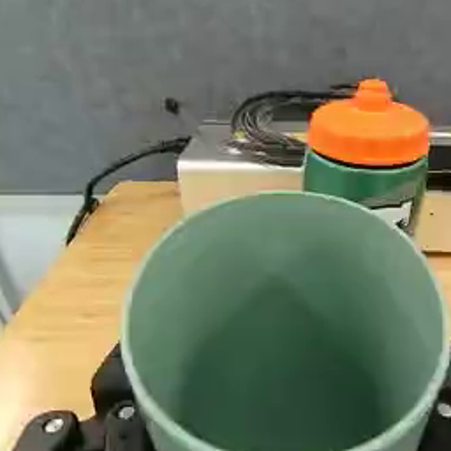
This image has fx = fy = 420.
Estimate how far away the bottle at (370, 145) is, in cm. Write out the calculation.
Real size ~ 7.1 cm
Edges: (311, 122), (427, 169)
Size in the image = sqrt((427 - 311)**2 + (169 - 122)**2) = 125 px
Distance = focal length * real size / size in the image = 420 * 7.1 / 125 = 23.9 cm
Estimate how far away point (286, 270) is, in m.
0.140
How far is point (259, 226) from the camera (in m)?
0.129
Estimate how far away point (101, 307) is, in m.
0.395
